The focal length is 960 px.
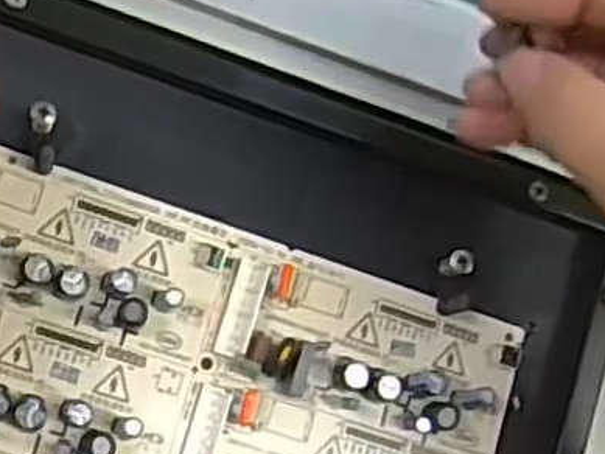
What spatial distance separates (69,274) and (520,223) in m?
0.155

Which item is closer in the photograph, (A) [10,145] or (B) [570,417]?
(A) [10,145]

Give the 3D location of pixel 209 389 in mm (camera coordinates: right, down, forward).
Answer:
(-29, 51, 299)

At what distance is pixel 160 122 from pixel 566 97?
12.6 centimetres

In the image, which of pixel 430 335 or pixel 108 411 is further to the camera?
pixel 430 335

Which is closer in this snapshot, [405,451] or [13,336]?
[13,336]

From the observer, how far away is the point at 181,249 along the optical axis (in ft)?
1.006

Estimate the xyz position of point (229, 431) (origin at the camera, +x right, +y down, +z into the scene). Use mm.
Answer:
(-23, 65, 302)

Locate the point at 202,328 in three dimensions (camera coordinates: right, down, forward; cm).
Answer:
(-3.2, 3.2, 30.4)

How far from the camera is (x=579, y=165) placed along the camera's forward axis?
0.251m

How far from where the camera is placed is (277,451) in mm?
305

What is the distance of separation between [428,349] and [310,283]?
4.6 centimetres

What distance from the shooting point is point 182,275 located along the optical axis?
305 mm

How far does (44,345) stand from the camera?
28.9cm

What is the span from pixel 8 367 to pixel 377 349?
0.395 feet

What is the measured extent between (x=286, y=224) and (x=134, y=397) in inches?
3.01

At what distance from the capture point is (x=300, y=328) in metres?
0.314

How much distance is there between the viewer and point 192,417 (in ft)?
0.975

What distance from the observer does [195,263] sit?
0.307 metres

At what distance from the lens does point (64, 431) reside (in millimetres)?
285

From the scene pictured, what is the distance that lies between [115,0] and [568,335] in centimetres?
18.7
